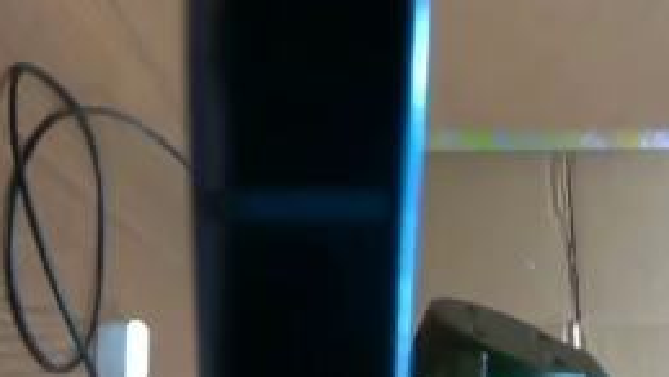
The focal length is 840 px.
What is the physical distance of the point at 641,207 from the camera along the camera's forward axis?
1.022 meters

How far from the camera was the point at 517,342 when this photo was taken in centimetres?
27.3

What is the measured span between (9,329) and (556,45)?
1.794 ft

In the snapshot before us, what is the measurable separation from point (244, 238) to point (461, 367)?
210 mm

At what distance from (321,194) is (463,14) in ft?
2.302

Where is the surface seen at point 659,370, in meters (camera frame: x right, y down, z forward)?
(0.376, 0.211, 0.978)

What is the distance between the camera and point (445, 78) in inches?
34.22

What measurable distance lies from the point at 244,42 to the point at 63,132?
54.0 cm

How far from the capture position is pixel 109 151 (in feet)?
2.155

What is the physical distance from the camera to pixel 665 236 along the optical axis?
1.013m

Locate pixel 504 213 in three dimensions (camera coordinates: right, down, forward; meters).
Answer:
(0.207, 0.030, 1.034)

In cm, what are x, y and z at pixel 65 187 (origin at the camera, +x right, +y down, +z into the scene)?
(-18.1, -0.1, 55.9)

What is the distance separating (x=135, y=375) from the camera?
61.9 cm

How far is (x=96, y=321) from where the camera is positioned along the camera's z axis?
0.615 m

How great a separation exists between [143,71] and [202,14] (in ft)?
2.417

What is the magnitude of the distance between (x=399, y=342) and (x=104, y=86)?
2.054 feet

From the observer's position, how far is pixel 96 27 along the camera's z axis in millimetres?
631

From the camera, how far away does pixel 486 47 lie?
0.792m
